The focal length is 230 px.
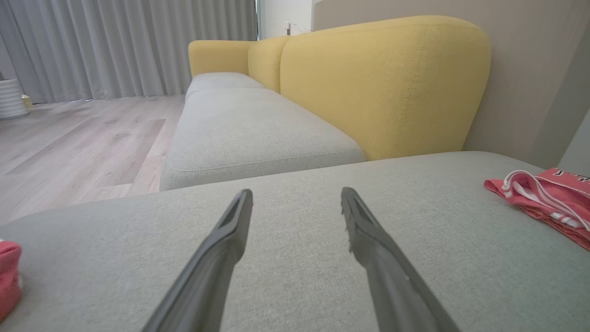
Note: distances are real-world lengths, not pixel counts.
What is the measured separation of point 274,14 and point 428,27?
2.372 metres

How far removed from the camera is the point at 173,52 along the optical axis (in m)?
3.021

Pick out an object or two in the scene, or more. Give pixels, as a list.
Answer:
- garment (549, 202)
- red cloth (9, 276)

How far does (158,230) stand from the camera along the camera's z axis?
0.277 meters

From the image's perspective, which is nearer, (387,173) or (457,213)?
(457,213)

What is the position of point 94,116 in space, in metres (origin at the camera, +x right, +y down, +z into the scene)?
(-1.988, -0.591, 2.156)

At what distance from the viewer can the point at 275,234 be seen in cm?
26.8

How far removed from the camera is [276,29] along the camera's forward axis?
2389mm

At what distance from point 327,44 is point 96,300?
100.8 cm

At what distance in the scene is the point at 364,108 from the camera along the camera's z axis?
0.713 meters

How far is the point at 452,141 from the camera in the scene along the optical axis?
683 millimetres

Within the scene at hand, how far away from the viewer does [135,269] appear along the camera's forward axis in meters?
0.225

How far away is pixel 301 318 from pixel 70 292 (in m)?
0.219

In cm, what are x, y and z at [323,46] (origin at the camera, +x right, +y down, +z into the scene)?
(11.8, -54.1, 92.6)

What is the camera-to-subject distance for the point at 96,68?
279.4 centimetres

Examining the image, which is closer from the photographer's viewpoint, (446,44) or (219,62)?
(446,44)

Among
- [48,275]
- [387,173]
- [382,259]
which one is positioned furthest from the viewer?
[387,173]

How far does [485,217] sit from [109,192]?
52.69 inches
